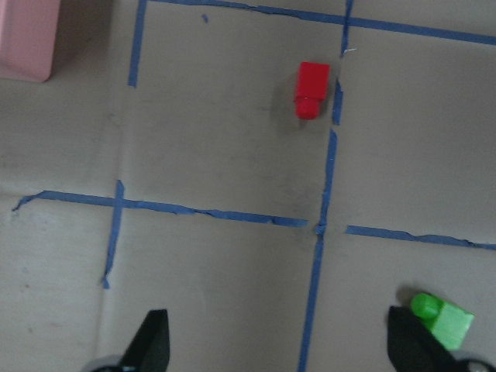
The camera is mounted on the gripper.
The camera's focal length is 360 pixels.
The longest visible dimension of the red block is 6.0 cm.
For the red block, the width is 3.3 cm.
In camera coordinates, the red block has a depth of 38.6 cm.
